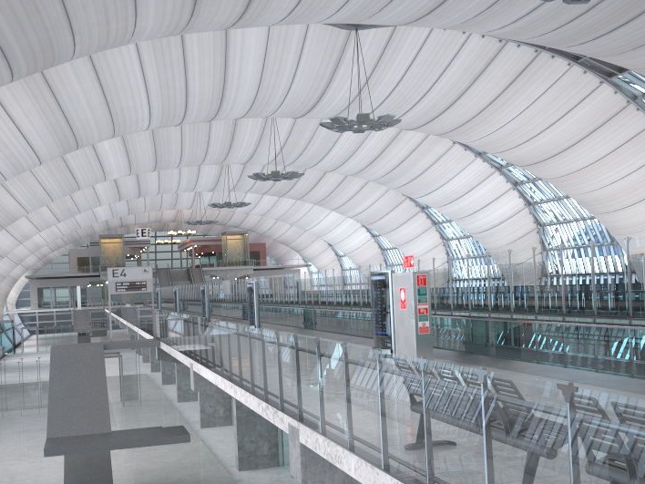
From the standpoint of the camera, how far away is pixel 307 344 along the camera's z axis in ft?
30.4

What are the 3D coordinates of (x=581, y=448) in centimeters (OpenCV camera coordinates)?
(135, 108, 415)

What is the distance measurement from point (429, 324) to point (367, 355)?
7.95 m

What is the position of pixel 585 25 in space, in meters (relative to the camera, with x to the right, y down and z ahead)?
(10.44, -8.60, 32.38)

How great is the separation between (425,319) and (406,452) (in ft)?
28.5

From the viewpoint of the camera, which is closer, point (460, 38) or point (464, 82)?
point (460, 38)

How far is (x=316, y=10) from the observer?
30.2 m

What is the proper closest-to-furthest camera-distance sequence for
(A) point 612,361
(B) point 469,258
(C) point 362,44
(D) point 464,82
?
(A) point 612,361
(B) point 469,258
(C) point 362,44
(D) point 464,82

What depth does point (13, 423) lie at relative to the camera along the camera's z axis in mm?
42983

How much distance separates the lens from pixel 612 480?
391cm

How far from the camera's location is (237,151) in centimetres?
6318

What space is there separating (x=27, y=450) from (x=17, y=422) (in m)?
8.96

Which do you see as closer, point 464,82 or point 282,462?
point 282,462

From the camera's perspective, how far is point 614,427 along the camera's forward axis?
3.89m

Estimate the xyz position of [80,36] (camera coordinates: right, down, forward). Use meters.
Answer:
(-7.71, -6.55, 26.16)

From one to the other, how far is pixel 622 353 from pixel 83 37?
2095cm

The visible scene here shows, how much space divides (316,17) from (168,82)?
40.3 ft

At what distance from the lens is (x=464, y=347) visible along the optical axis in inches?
625

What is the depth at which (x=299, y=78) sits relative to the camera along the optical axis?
43.6m

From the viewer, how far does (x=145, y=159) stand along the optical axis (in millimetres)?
60775

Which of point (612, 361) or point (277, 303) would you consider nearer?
point (612, 361)

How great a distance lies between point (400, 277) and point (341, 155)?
49.9 m

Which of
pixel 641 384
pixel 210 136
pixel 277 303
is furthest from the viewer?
pixel 210 136
